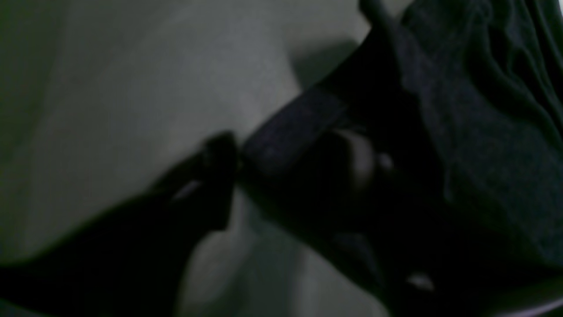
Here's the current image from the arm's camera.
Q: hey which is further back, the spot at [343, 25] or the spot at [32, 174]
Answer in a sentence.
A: Comparing the spot at [32, 174] and the spot at [343, 25], the more distant object is the spot at [343, 25].
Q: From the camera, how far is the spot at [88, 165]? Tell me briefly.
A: The spot at [88, 165] is at a depth of 10.2 cm.
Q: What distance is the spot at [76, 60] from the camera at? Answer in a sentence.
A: From where the picture was taken, the spot at [76, 60] is about 10.5 cm away.
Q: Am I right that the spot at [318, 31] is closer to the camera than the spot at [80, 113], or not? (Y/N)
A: N
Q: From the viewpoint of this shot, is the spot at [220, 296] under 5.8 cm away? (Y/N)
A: N
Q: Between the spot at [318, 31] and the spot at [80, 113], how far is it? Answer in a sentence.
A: A string stretched from the spot at [80, 113] to the spot at [318, 31] would measure 12.4 cm.
